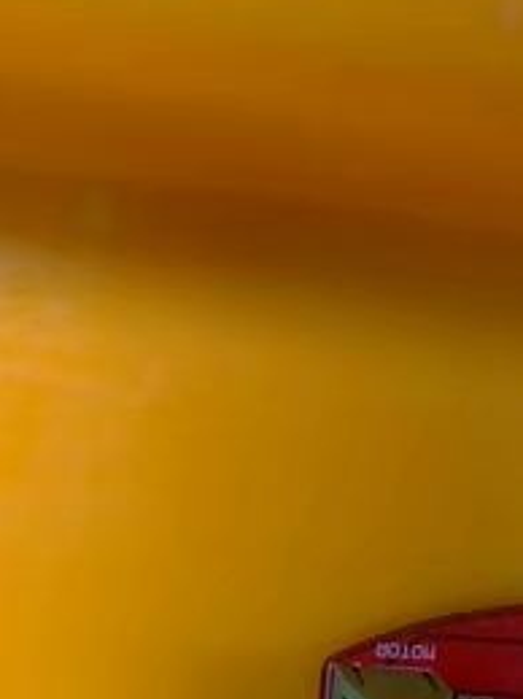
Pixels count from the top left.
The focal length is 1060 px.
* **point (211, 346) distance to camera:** 0.110 m.
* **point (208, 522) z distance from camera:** 0.112 m.
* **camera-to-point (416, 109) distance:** 0.115 m.
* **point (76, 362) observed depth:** 0.109 m.
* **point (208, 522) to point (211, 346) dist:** 0.019 m.
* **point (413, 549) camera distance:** 0.114 m.
